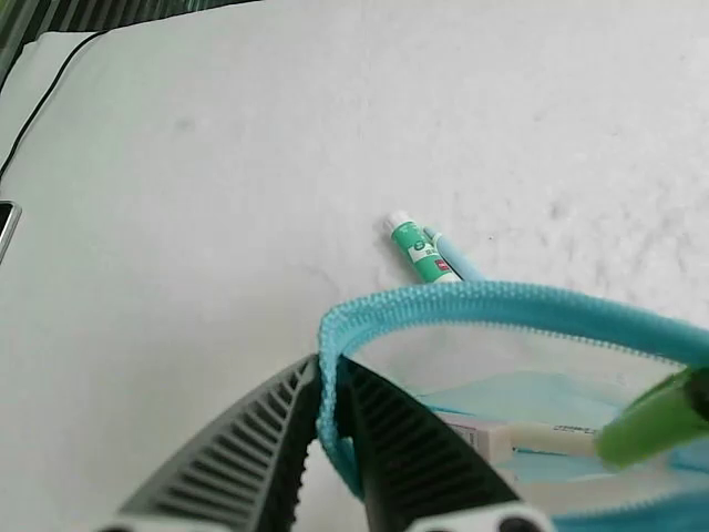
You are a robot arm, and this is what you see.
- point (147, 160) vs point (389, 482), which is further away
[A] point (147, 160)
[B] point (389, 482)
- A
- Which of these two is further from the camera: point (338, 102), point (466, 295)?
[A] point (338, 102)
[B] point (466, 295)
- A
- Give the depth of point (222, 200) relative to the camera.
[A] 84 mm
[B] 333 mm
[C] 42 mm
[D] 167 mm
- B
